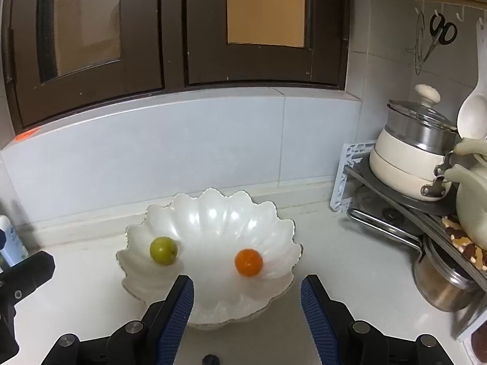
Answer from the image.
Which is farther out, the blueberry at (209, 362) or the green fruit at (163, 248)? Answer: the green fruit
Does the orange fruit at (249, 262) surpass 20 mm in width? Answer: yes
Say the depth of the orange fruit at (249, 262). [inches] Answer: 15 in
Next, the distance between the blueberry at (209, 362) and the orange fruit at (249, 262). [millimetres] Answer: 162 mm
